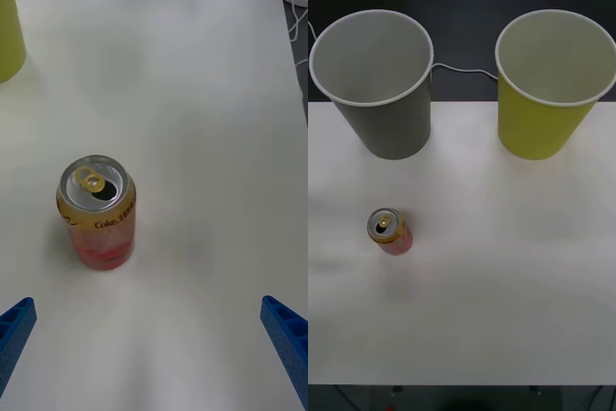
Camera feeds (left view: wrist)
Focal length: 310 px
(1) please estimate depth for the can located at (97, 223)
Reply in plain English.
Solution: Its depth is about 9.5 inches.
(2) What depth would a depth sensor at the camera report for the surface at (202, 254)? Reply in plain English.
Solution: Estimated at 13.8 inches.
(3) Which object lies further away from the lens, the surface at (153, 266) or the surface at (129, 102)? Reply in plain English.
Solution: I think the surface at (129, 102).
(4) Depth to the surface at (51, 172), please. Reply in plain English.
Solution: I'd say 15.5 inches.
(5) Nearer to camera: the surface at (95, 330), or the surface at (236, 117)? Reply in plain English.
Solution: The surface at (95, 330), I think.
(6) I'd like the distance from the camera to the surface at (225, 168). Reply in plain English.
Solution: I'd say 16.4 inches.
